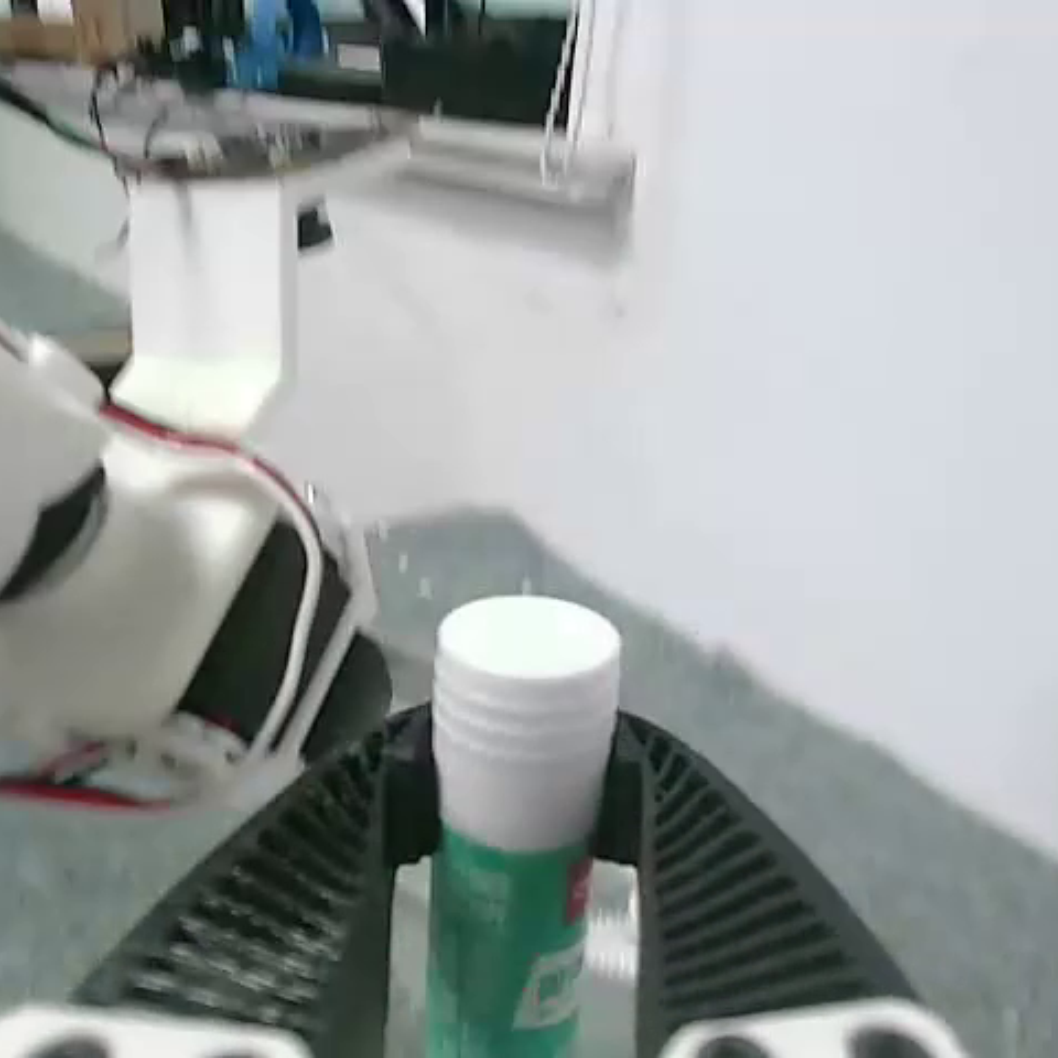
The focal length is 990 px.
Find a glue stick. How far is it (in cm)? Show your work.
Position in the image: (512, 849)
Edge pixels: (443, 825), (595, 829)
Apparent size = √((595 − 443)² + (829 − 825)²) = 152 px
Actual size ≈ 1.8 cm
Distance from the camera = focal length × actual size / apparent size = 990 × 1.8 / 152 = 11.7 cm
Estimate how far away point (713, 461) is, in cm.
61.4
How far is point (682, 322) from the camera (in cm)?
60.7
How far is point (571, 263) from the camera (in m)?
0.67
